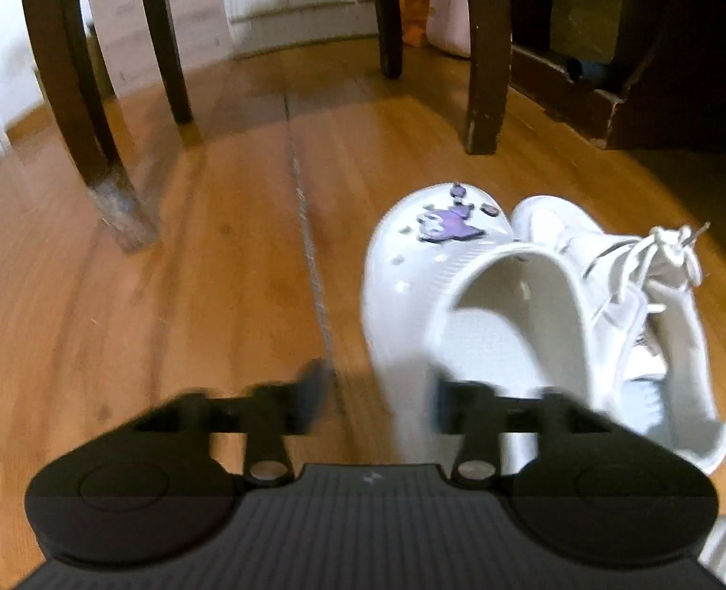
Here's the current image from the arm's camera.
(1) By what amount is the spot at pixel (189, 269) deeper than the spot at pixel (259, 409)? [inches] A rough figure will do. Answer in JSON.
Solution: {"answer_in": 8}
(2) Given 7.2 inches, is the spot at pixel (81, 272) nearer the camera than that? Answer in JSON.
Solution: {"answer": false}
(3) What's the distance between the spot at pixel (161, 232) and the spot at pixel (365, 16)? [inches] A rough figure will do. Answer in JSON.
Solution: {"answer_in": 37}
